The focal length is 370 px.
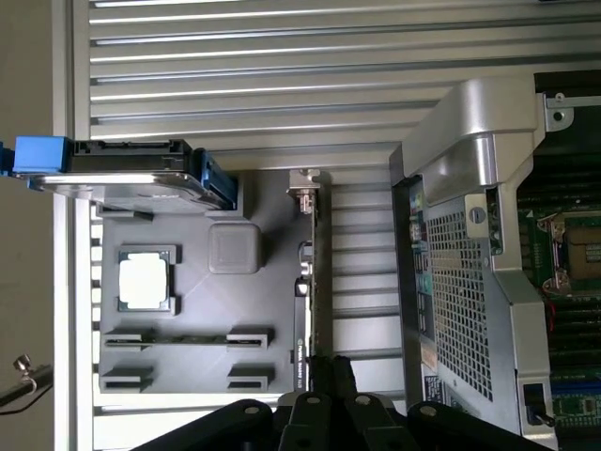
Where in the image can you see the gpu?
[307, 264]

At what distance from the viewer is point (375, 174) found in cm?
35.9

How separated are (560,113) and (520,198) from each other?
6.34 inches

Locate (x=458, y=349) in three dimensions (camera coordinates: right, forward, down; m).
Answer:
(0.108, 0.249, 0.081)

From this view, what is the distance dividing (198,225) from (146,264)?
58 millimetres

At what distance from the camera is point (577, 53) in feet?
1.209

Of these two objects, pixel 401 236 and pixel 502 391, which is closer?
pixel 502 391

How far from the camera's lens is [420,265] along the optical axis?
1.063 feet

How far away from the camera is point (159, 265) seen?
0.335m

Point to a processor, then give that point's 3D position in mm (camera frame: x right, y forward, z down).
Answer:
(146, 280), at (-139, 334, 46)

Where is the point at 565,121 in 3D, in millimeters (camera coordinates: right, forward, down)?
(139, 191, -57)

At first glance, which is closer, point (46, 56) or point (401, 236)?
point (401, 236)

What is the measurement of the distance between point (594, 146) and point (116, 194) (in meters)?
0.382

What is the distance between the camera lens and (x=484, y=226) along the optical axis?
201mm

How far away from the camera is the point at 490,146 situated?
0.193m

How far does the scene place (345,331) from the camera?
352mm

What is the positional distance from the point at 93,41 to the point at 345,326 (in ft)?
1.259

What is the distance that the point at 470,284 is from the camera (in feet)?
0.741

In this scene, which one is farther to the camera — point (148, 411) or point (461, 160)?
point (148, 411)
